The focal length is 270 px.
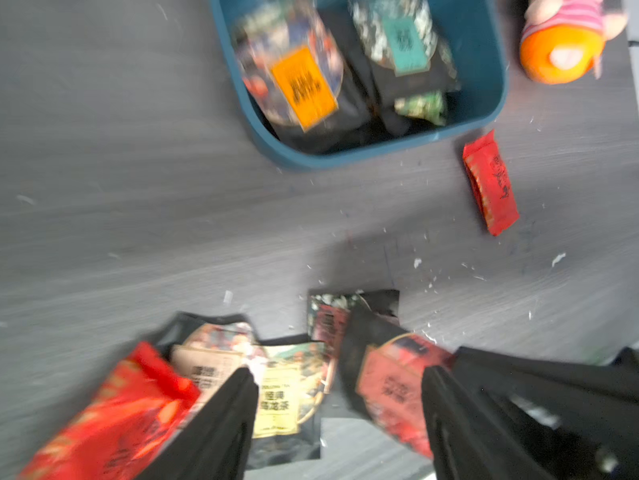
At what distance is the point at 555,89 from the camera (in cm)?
37.3

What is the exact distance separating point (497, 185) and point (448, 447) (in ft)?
1.012

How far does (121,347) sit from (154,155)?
133mm

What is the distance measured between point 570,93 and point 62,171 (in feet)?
2.015

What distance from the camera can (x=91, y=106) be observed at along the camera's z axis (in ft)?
0.649

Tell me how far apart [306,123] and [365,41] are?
8.4 centimetres

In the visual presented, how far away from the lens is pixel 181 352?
204 millimetres

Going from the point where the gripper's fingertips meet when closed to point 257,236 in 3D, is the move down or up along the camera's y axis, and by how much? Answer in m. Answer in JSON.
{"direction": "up", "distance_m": 0.051}

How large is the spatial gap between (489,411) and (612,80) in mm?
602

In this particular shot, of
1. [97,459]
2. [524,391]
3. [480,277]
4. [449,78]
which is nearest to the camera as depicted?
[524,391]

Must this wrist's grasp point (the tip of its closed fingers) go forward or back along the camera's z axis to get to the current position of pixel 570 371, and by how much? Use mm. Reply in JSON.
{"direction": "forward", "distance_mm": 29}

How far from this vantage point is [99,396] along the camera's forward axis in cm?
17.8

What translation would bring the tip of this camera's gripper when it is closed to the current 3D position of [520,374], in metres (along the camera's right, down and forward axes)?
(0.093, 0.013, 0.031)

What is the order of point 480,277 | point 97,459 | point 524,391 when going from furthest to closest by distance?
point 480,277 → point 97,459 → point 524,391

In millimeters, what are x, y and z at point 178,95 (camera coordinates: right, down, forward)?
(-111, -107, 215)

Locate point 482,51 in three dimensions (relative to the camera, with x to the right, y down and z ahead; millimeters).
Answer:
(157, -170, 247)

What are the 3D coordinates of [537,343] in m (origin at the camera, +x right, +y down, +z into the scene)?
(0.278, 0.123, 0.333)

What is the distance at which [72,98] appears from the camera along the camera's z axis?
0.195m

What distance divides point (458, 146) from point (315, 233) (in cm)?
20.3

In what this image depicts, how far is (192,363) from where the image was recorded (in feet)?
0.671

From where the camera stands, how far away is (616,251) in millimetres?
399

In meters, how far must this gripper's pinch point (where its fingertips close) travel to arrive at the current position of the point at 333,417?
0.180

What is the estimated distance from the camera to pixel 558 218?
1.177ft

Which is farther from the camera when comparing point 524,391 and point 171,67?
point 171,67

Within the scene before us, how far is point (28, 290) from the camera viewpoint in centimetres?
18.4

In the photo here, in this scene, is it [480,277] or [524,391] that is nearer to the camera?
[524,391]

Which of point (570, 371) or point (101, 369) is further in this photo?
point (101, 369)
